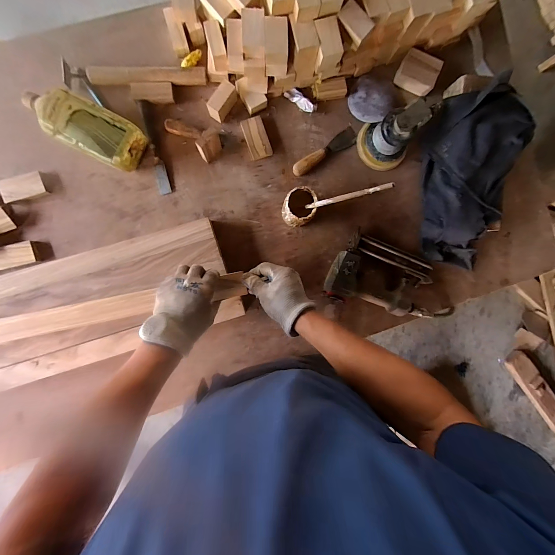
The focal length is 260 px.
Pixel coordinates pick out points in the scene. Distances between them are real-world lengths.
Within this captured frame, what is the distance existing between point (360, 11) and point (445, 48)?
24.9 centimetres

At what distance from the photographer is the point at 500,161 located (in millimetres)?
555

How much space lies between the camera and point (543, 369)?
4.699 ft

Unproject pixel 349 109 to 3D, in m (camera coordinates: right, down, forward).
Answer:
(0.162, -0.375, 0.593)

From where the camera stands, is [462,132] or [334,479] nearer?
[334,479]

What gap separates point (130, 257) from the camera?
21.02 inches

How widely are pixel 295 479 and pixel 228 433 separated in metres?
0.082

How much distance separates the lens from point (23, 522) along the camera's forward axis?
23.6cm

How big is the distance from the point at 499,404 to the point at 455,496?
1.819 meters

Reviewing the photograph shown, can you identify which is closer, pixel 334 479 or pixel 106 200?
pixel 334 479

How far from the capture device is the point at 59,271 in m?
0.524

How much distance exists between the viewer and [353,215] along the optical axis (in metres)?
0.600

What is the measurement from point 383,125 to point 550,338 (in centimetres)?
159.1

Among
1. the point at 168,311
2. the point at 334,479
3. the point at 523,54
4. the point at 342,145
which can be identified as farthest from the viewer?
the point at 523,54

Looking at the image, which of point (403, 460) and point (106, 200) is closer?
point (403, 460)

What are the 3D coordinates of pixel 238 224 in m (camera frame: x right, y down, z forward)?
(-0.087, -0.119, 0.592)

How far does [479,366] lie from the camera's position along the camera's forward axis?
1.464m

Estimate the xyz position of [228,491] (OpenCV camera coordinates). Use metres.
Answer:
(-0.036, 0.159, 0.196)

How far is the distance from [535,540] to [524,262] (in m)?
0.666

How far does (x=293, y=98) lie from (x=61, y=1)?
1.605 meters

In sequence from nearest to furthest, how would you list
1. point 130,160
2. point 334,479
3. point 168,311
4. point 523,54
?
point 334,479 → point 168,311 → point 130,160 → point 523,54

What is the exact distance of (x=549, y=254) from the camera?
0.628 meters

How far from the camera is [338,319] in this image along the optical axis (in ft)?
2.020
